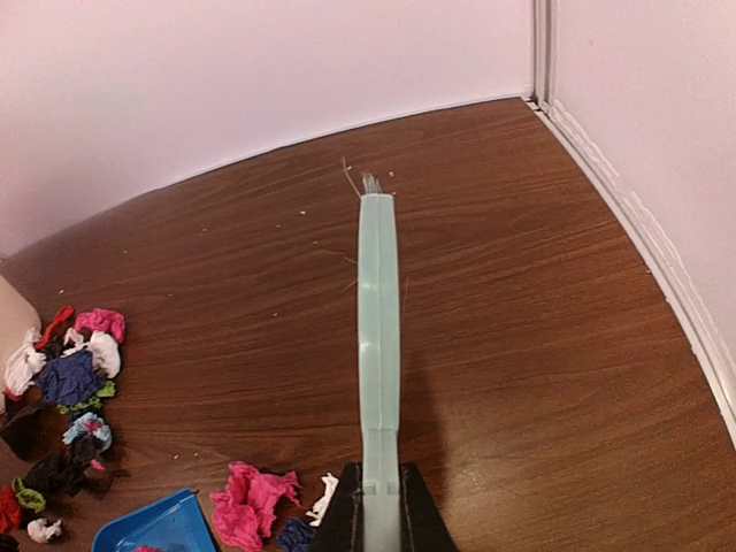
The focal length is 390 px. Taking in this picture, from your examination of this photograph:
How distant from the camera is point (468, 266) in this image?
34.7 centimetres

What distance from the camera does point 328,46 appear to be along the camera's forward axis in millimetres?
465

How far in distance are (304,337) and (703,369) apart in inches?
13.68

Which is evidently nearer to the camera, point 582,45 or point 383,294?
point 383,294

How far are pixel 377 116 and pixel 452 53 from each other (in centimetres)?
14.7

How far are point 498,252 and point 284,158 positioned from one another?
33.1 centimetres

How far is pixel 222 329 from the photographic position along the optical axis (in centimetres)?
36.1

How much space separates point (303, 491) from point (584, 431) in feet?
0.687

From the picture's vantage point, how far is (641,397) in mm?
238

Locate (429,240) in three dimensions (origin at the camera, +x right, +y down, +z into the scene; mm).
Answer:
(54, -32, 375)

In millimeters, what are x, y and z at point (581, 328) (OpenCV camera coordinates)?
(169, 45, 285)

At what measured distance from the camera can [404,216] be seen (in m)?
0.403

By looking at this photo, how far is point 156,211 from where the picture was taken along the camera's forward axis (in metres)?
0.527

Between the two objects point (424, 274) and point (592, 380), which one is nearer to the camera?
point (592, 380)

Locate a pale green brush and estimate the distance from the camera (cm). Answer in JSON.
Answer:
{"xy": [380, 345], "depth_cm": 8.8}

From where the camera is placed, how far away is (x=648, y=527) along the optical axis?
0.180 m

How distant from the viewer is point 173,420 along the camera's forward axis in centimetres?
30.8

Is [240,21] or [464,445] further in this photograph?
[240,21]
